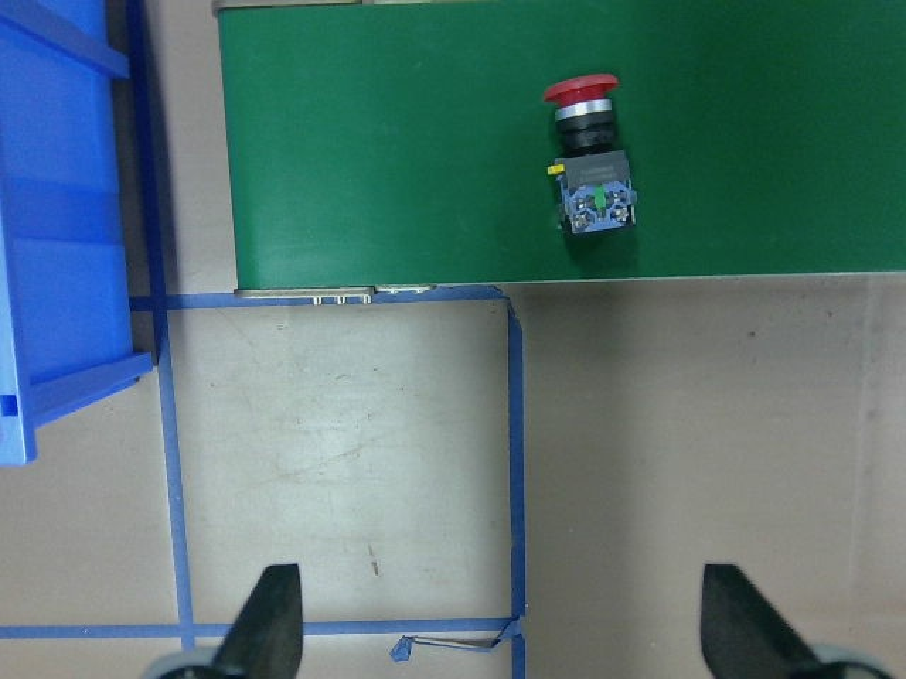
left/right distance from the fingertips to the red-capped button at (586, 88)
Measure in cm. Leave out the unit. Count left as positive.

-5.4

how far in front of the tool tip is the red-capped button at (586, 88), along the approach
Measure in cm. Leave out the unit.

20.7

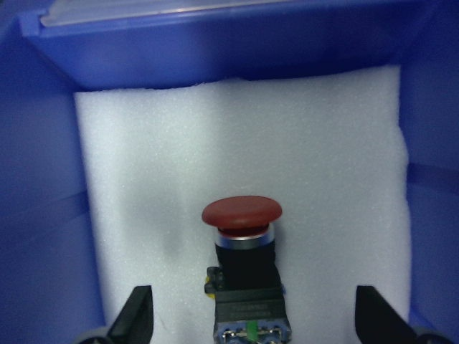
left/right distance from the fingertips to the red-capped button at (233, 214)
Measure in cm. Leave out the unit. Use signs: + is left.

+1.1

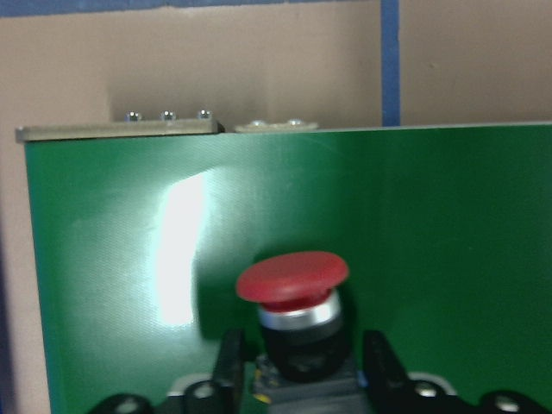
left/right distance from the fingertips to the red-capped button at (290, 278)
Measure in cm. Leave out the unit. Positive means left.

+0.8

